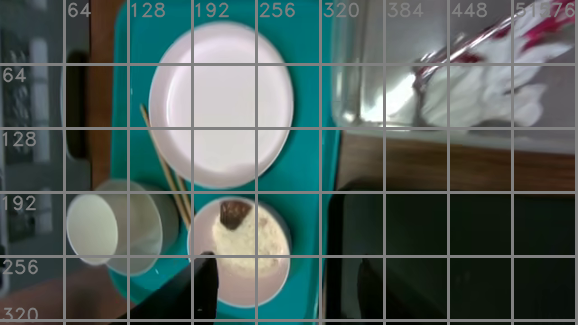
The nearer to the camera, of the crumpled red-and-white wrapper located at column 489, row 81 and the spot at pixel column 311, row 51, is the crumpled red-and-white wrapper located at column 489, row 81.
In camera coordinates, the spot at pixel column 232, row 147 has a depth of 0.350 metres.
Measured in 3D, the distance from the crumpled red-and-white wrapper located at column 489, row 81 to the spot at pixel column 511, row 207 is 0.127 metres.
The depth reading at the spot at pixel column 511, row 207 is 0.270 metres.
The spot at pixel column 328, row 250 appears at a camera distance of 0.311 metres.
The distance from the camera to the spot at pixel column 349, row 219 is 0.318 metres.
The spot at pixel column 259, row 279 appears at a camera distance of 0.343 metres.
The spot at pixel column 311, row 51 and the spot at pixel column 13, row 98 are 0.351 metres apart.
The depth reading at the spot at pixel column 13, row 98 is 0.342 metres.
